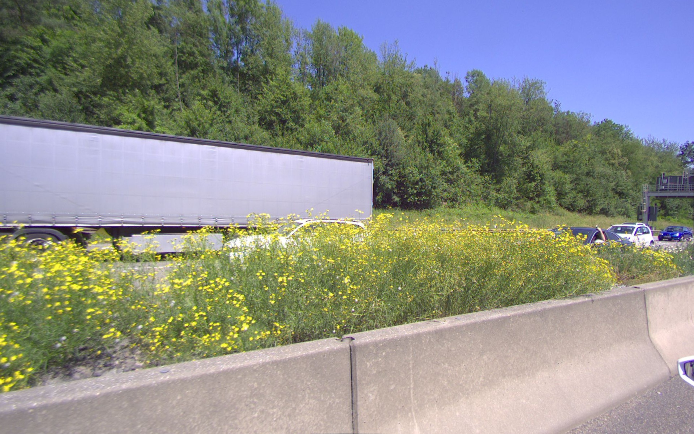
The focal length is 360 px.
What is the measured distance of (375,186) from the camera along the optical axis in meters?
15.9

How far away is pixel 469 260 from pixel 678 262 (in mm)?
5723

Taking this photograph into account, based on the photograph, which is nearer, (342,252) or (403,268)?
(342,252)

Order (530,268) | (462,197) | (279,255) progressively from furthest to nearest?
(462,197) > (530,268) > (279,255)

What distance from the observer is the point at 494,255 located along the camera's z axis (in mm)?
2986

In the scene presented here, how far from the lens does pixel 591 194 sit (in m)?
59.2

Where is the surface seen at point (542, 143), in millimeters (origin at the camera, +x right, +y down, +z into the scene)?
(30732, -11714, 56878)

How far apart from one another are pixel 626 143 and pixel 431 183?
217 ft

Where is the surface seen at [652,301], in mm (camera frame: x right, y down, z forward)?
(3259, 844, 3824)

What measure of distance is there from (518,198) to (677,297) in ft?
161

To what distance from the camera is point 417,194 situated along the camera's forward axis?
36.1 metres

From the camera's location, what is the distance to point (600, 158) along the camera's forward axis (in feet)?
242

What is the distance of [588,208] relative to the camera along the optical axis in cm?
6148

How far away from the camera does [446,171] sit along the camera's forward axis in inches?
1763

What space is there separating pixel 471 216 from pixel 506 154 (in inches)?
715

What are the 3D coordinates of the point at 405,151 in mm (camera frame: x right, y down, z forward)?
(5671, -6663, 36253)

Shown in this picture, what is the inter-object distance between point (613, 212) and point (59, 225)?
79683 millimetres

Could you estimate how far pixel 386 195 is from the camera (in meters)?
16.3

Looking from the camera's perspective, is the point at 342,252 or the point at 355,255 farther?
the point at 342,252

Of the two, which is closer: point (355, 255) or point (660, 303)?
point (355, 255)

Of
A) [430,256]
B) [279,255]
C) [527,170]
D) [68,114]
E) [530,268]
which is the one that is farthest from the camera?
[527,170]

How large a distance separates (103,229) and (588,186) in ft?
227

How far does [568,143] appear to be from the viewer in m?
71.6
